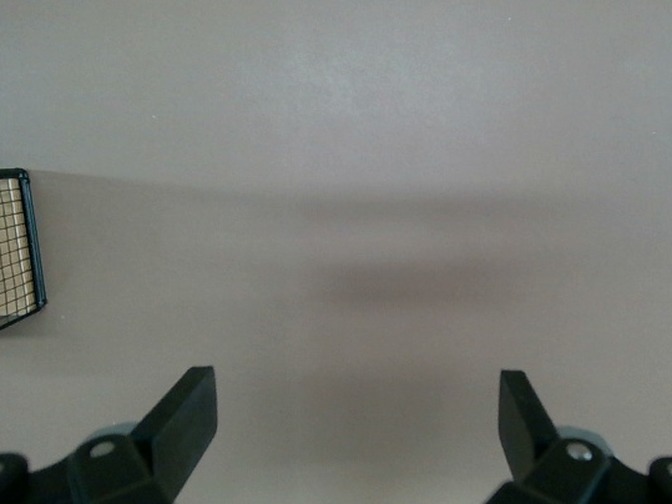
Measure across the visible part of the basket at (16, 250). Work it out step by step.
Physical size ≈ 16.2 cm
Edge pixels: (19, 169), (19, 319)
Apparent size = 319 - 169 = 150 px
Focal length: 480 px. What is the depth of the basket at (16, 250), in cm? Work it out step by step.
Distance = focal length × physical size / apparent size = 480 × 16.2 / 150 = 51.8 cm
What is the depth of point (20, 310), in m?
0.517
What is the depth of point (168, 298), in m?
0.538
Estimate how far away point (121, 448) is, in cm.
10.6
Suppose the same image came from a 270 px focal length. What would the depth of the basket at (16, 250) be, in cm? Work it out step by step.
Distance = focal length × physical size / apparent size = 270 × 16.2 / 150 = 29.2 cm
